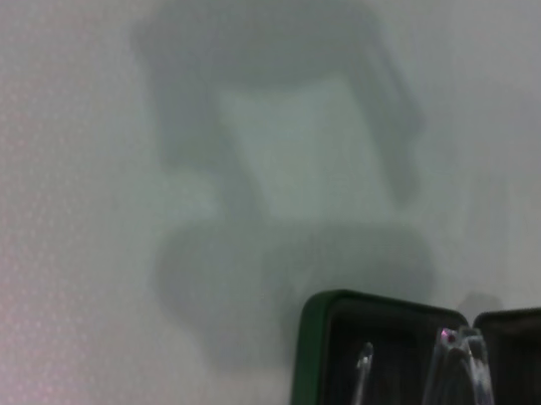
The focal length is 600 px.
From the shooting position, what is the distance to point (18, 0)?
19.8 cm

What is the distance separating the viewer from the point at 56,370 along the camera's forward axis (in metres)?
0.19

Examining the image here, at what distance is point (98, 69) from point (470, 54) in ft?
0.57

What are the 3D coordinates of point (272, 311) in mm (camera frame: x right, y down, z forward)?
(1, 40, 220)

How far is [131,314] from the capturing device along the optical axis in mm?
200

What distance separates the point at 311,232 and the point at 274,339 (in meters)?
0.04

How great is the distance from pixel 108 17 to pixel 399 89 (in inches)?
4.82

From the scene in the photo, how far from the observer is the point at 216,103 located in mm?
223

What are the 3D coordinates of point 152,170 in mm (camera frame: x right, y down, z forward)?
(-40, -11, 210)

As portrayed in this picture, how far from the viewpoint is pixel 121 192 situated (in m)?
0.20

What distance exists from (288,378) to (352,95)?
11.6 centimetres

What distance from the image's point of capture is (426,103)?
266 millimetres

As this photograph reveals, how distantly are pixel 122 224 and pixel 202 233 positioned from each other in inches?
1.10

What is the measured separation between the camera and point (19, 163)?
0.19m

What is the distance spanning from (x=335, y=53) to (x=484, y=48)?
0.09 metres

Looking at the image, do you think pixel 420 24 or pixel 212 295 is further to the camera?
pixel 420 24

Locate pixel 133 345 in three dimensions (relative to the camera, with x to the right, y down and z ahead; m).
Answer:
(-0.045, 0.047, 0.199)

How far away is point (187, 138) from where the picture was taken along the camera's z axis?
21.7cm

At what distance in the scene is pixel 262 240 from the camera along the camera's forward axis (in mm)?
222
